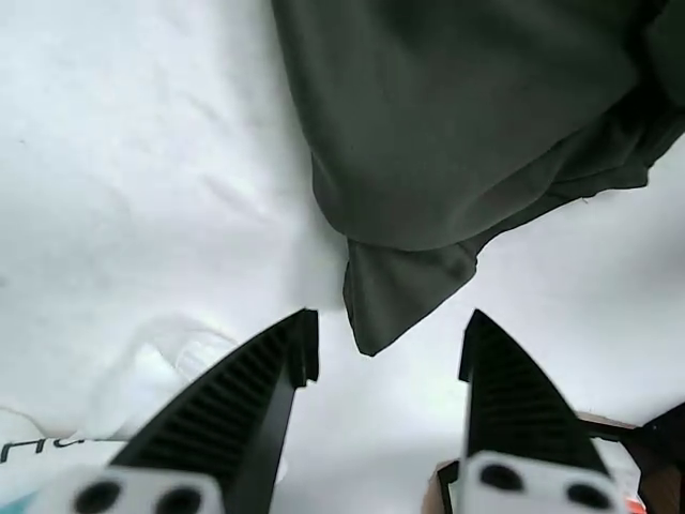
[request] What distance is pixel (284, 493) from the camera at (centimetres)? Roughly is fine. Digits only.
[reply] 27
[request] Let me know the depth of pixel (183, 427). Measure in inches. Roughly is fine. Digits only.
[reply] 4
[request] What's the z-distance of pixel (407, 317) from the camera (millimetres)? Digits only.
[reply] 195
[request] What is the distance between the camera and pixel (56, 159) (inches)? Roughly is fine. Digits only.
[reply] 7
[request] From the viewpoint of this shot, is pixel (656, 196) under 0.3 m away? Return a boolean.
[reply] True
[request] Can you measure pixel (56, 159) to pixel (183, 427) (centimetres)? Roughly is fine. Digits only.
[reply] 13
